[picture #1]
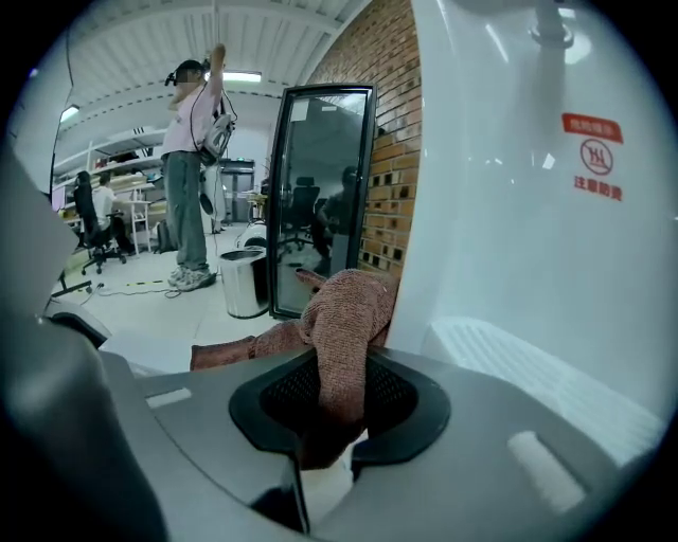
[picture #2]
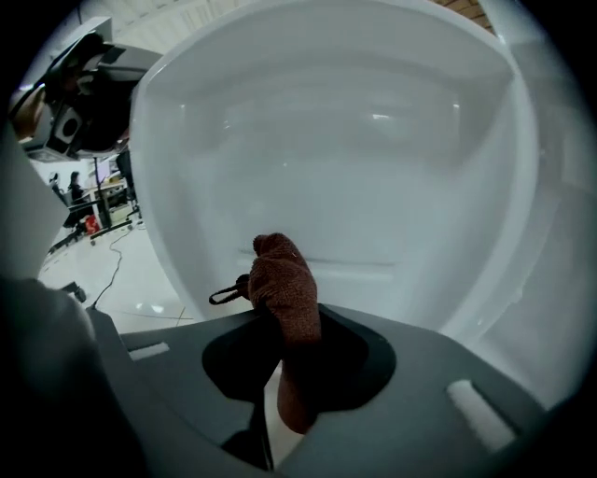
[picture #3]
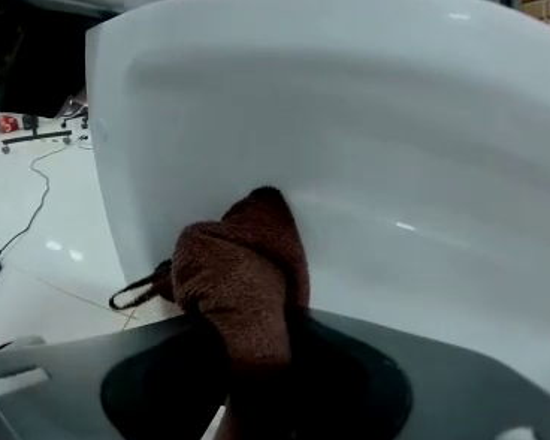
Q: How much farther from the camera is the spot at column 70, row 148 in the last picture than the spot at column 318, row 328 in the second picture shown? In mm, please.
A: 1028 mm
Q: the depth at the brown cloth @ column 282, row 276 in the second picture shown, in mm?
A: 86 mm
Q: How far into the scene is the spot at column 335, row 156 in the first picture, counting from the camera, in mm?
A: 519 mm
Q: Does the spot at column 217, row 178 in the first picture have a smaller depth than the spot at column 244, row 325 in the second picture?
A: No
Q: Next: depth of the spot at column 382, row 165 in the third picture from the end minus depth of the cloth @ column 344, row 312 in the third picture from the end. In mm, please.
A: 532 mm
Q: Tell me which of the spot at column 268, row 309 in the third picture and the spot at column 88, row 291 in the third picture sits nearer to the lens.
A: The spot at column 268, row 309 in the third picture
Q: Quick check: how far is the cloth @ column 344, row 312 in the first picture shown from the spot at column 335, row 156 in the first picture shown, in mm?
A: 610 mm
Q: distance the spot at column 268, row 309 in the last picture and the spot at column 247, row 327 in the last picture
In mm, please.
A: 10 mm
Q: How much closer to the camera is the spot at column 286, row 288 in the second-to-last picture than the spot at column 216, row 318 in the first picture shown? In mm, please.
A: 590 mm
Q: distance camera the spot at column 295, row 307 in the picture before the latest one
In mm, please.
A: 79 mm
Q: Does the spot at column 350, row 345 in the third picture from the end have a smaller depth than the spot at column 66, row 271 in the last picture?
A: Yes
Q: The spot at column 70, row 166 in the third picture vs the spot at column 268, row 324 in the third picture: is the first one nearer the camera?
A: No
